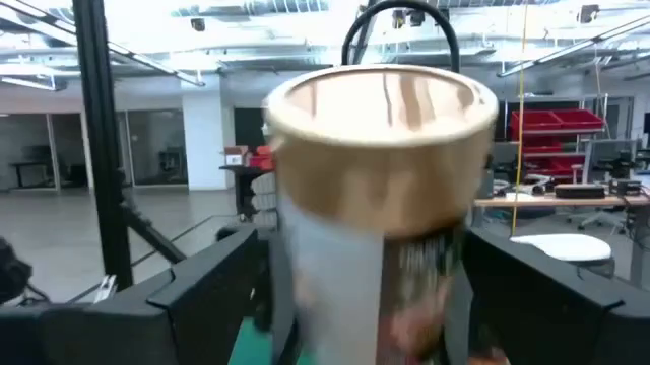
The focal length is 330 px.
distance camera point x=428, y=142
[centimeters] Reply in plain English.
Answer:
7.1 centimeters, roughly.
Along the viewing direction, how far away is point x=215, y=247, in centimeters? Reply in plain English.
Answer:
Its depth is about 8.8 centimeters.
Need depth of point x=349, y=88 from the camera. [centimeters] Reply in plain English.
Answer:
The depth is 10.6 centimeters.
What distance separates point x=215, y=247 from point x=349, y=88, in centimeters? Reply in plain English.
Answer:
The distance is about 6.3 centimeters.
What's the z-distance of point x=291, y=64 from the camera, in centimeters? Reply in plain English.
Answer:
The depth is 491.8 centimeters.
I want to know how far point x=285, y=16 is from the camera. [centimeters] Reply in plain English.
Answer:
Point x=285, y=16 sits about 407.9 centimeters away.
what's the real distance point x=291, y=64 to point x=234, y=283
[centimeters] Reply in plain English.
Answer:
They're about 519.0 centimeters apart.
